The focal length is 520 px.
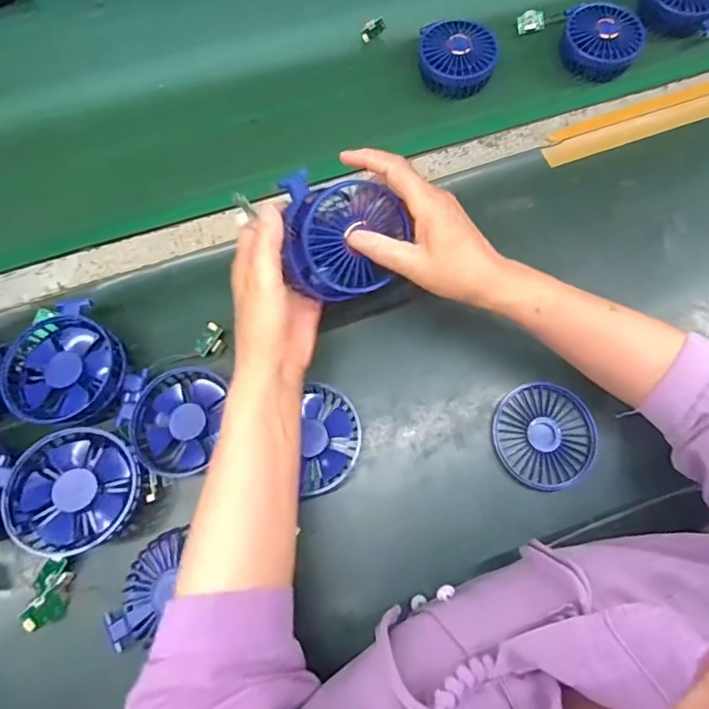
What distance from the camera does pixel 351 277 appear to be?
16.19 inches

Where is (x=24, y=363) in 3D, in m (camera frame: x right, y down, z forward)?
(-0.280, 0.002, 0.467)

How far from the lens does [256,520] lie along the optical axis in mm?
376

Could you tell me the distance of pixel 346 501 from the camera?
1.542ft

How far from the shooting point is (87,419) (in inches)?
18.09

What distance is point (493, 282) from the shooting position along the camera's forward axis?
372mm

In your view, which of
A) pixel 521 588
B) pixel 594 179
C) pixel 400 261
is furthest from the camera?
pixel 594 179

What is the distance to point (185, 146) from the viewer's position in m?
0.694

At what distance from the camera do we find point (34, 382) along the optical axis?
46.4 centimetres

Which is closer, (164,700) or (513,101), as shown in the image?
(164,700)

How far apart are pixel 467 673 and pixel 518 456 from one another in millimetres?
223

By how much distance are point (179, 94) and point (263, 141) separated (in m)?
0.123

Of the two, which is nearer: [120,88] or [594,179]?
[594,179]

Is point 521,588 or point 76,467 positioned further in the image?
point 76,467

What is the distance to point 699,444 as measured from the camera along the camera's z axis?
0.362 meters

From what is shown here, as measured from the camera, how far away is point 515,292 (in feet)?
1.223

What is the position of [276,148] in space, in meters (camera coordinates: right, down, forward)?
(-0.112, -0.303, 0.722)

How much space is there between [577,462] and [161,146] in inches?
24.85

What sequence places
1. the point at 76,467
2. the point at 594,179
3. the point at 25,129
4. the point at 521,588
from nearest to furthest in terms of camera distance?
the point at 521,588 → the point at 76,467 → the point at 594,179 → the point at 25,129

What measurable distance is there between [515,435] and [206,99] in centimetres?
58.5

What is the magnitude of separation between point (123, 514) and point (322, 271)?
0.829 ft

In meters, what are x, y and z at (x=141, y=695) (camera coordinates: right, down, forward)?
(-0.125, 0.198, 0.354)

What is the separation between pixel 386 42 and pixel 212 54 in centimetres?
23.6
